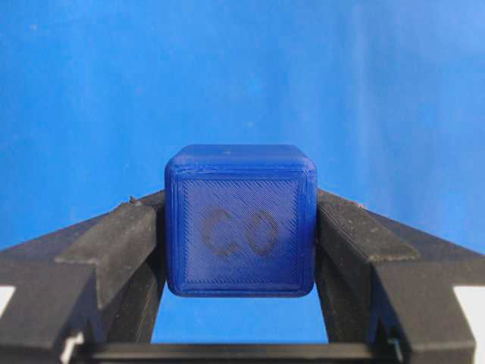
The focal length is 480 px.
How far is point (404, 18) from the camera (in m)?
0.373
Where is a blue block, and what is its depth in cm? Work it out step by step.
Pixel: (241, 201)
Endpoints: (166, 220), (315, 220)
Span in the image = 315 − 166 = 149 px
Actual span ≈ 4.1 cm
Distance from the camera = focal length × actual span / span in the image = 480 × 4.1 / 149 = 13.2 cm
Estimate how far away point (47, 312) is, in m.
0.089
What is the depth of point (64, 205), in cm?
37.5
